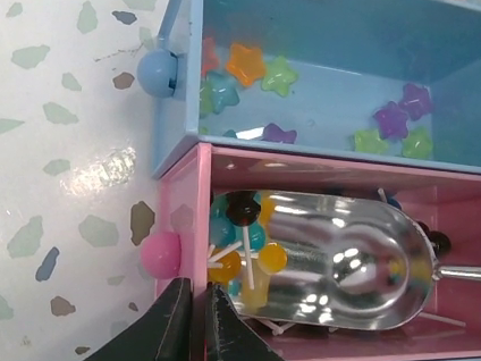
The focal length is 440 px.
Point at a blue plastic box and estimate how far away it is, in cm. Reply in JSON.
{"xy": [357, 36], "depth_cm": 20.7}
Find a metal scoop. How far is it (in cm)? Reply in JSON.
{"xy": [363, 269], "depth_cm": 18.7}
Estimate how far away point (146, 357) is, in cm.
8.4
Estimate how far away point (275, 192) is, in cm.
19.0
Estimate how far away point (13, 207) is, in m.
0.195
